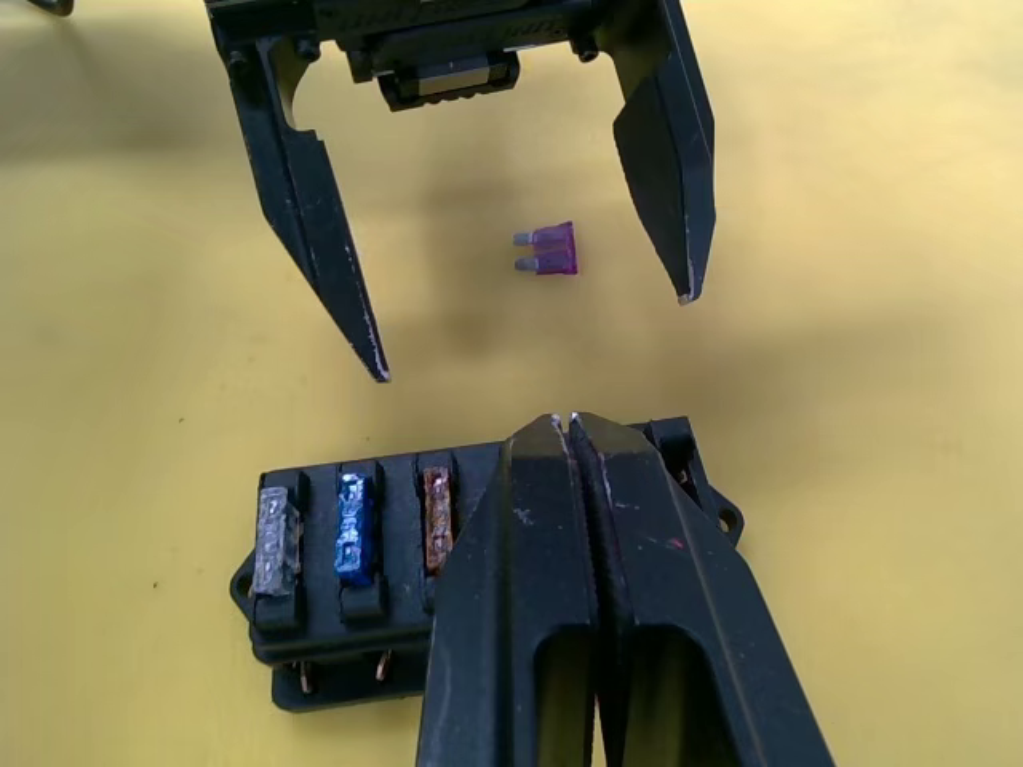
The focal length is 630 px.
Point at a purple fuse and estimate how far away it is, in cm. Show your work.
Pixel: (552, 250)
Edge pixels: (544, 227), (547, 273)
Apparent size = √((547 - 544)² + (273 - 227)²) = 46 px
Actual size ≈ 1.4 cm
Depth = focal length × actual size / apparent size = 630 × 1.4 / 46 = 19.2 cm
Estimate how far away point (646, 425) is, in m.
0.135
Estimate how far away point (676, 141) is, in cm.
14.1
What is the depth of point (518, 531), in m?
0.065
